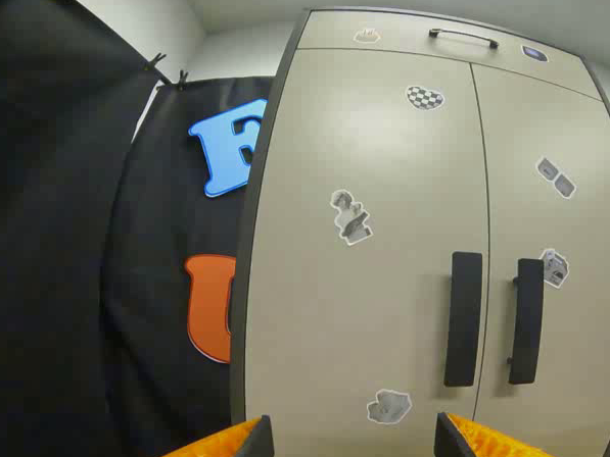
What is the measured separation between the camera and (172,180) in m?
0.876

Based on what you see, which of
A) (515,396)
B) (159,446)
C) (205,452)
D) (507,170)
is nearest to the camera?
(205,452)

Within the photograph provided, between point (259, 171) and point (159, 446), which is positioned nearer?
point (259, 171)

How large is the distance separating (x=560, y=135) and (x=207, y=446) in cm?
51.1

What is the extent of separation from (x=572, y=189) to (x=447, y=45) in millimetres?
303

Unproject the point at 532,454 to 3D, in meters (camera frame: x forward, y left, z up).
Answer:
(0.067, -0.078, -0.090)

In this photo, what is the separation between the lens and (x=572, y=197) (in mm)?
304

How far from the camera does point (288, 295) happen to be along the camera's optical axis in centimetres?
31.9

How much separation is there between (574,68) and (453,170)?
0.397m

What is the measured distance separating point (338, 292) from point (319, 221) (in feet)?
0.274

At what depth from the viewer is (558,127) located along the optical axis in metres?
0.333

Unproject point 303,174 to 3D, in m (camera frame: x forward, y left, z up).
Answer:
(0.350, 0.002, 0.066)

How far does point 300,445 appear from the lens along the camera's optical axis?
0.276 metres

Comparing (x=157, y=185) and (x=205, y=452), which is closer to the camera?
(x=205, y=452)

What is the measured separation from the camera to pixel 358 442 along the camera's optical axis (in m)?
0.269

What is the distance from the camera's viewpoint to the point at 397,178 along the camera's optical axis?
1.107 ft

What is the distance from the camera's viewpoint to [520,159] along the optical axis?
12.85 inches
